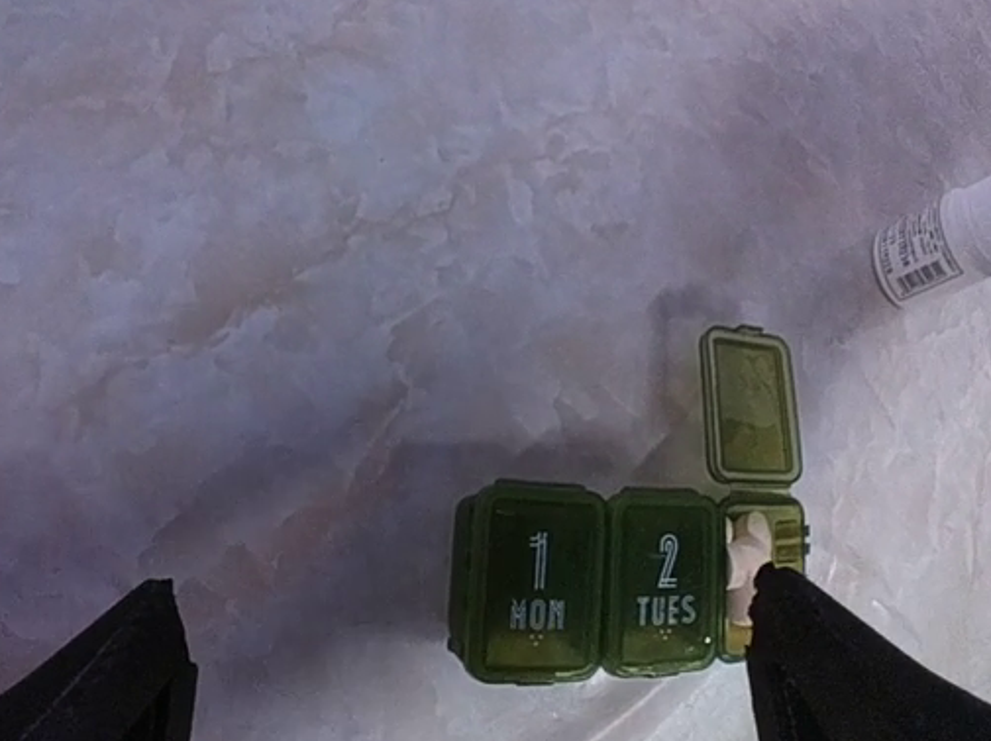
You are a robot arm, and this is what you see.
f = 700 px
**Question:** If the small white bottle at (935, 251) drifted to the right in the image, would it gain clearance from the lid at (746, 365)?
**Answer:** yes

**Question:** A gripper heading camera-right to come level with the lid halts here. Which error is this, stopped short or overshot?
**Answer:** stopped short

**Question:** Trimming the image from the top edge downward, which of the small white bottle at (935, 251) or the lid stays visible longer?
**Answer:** the lid

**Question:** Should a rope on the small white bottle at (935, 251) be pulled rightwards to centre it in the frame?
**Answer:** no

